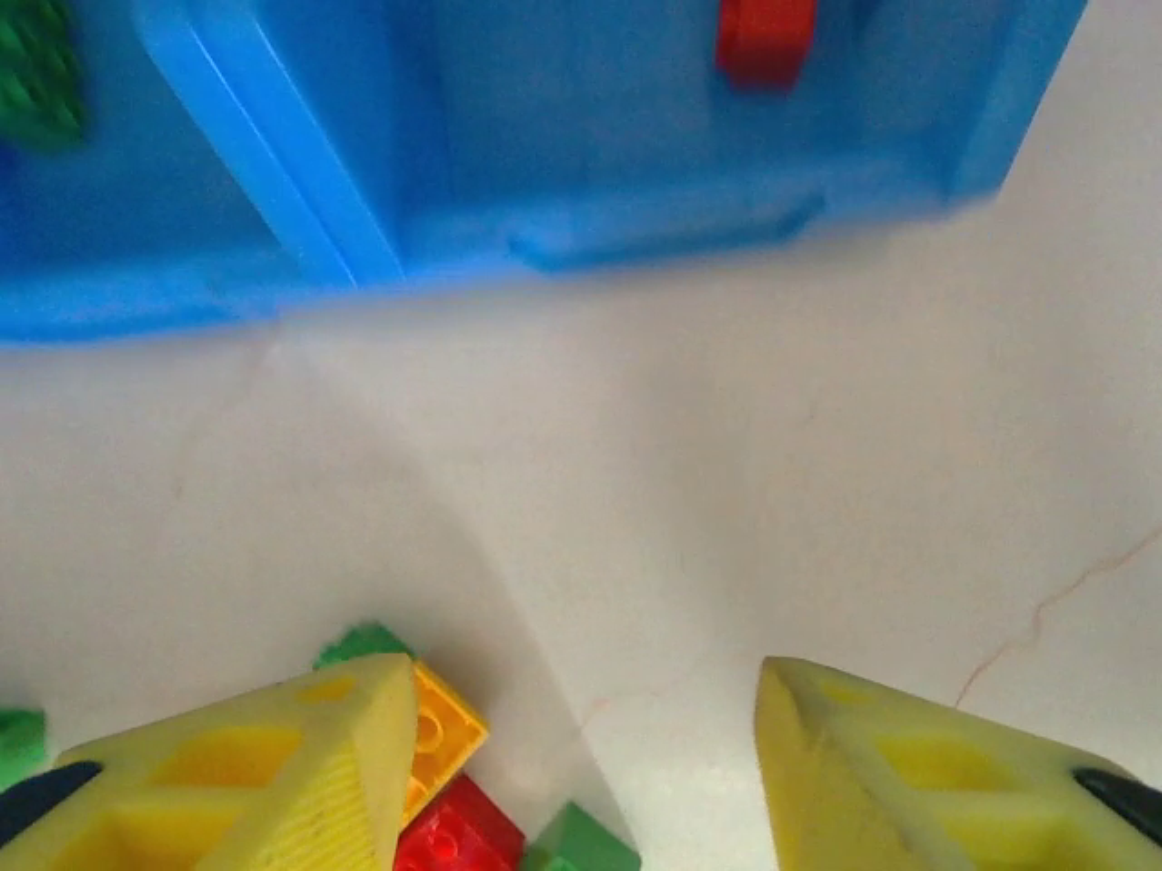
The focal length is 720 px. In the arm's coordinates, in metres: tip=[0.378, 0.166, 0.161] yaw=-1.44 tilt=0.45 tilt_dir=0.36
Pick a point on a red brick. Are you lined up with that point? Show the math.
Red brick: pixel (763, 37)
Going straight down, the gripper lands at: (631, 526)
Gap right in the picture ≈ 0.035 m
Gap up in the picture ≈ 0.135 m
Picture right, in the arm's axes = (cos(yaw), sin(yaw)) = (cos(-1.44), sin(-1.44)) = (0.130, -0.991)
Picture up, in the arm's axes = (-sin(yaw), cos(yaw)) = (0.991, 0.130)
Move = gap right × picture right + gap up × picture up = 0.035 × (0.130, -0.991) + 0.135 × (0.991, 0.130) = (0.138, -0.017) m
Target = tip + move = (0.378, 0.166) + (0.138, -0.017) = (0.516, 0.149) m
Distance to move = √(0.138² + (-0.017)²) = 0.139 m
Lined up (within 0.02 m)? 0.139 ≥ 0.02, so no
